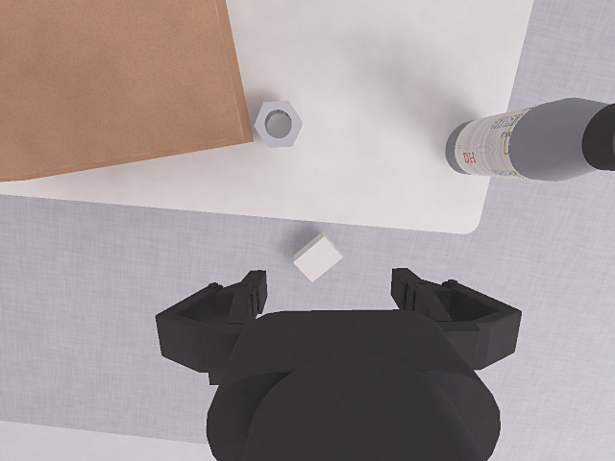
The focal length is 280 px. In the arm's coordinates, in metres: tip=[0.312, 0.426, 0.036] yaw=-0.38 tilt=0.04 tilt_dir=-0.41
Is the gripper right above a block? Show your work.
Block: at (317, 256)
Where the gripper would land: (320, 247)
Gap right in the image ≈ -0.002 m
Gap up in the image ≈ -0.007 m
Image right, in the arm's axes = (cos(yaw), sin(yaw)) = (cos(-0.38), sin(-0.38)) = (0.929, -0.371)
Image up, in the arm's axes = (-sin(yaw), cos(yaw)) = (0.371, 0.929)
Move = gap right × image right + gap up × image up = -0.002 × (0.929, -0.371) + (-0.007) × (0.371, 0.929) = (-0.004, -0.006) m
New position = tip + move = (0.312, 0.426) + (-0.004, -0.006) = (0.308, 0.420) m
Distance to move = √((-0.004)² + (-0.006)²) = 0.007 m
Lined up (within 0.02 m)? 0.007 < 0.02, so yes
